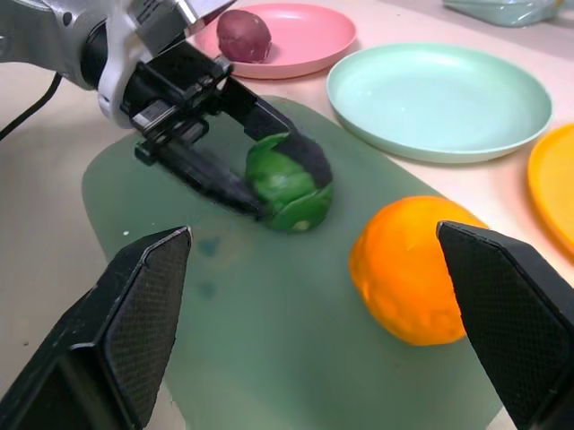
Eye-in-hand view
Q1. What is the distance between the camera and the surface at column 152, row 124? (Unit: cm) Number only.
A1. 18.7

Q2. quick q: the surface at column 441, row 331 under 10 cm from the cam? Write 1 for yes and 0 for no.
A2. 0

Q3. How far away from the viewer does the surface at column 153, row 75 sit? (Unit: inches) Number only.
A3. 7.5

